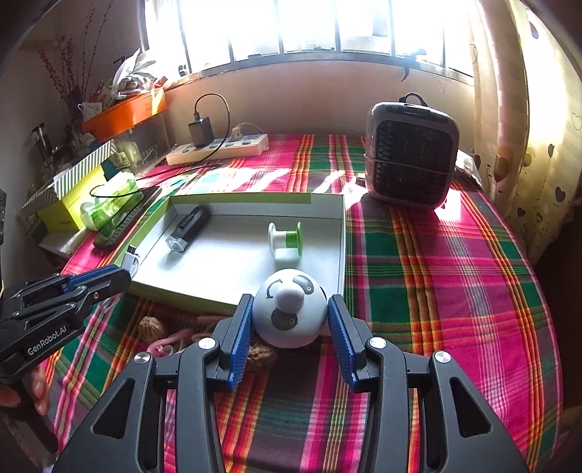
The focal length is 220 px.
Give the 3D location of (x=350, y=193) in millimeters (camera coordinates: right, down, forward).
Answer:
(85, -72, 300)

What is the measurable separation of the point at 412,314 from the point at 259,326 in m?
0.14

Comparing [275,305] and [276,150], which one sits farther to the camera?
[276,150]

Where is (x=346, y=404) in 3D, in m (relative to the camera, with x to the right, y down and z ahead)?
(0.041, 0.113, 0.125)

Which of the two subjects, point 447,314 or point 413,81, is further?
point 413,81

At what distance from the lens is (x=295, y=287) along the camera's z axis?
0.11 meters

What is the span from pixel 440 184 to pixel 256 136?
0.39 metres

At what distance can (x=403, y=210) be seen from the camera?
0.26 m

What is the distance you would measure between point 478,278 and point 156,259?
14.76 inches

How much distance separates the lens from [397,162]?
0.23 m

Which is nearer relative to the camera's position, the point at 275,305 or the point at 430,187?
the point at 275,305

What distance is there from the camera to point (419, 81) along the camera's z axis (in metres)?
0.36

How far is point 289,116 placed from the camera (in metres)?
0.51

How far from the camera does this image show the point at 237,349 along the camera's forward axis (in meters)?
0.08

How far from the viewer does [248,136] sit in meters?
0.46

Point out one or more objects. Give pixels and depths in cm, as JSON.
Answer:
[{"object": "small heater", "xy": [410, 152], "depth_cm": 21.2}]

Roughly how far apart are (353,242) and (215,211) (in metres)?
0.18

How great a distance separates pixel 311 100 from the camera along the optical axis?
0.47 metres
